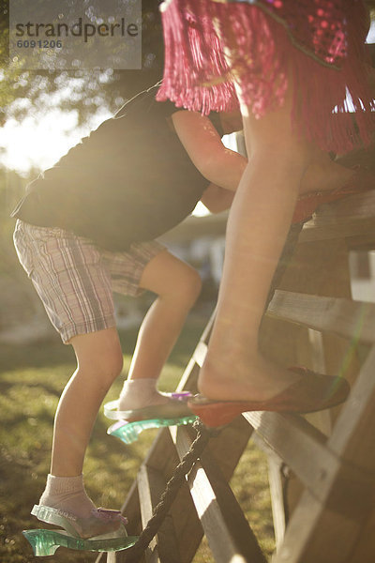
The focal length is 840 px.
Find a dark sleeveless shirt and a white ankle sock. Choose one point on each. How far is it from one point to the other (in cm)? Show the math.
Dark sleeveless shirt: pixel (119, 180), depth ≈ 128.8 cm
White ankle sock: pixel (67, 495), depth ≈ 123.0 cm
Difference in the image plane ≈ 47.6 cm
Depth difference = 128.8 - 123.0 = 5.8 cm
Total distance = √(difference in the image plane² + depth difference²) = √(47.6² + 5.8²) = 48.0 cm
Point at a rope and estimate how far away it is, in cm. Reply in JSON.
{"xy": [200, 433], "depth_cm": 119.9}
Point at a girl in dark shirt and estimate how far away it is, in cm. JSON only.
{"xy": [107, 257], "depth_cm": 137.3}
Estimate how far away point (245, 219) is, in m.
1.006
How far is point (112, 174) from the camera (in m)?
1.290
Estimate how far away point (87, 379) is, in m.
1.243
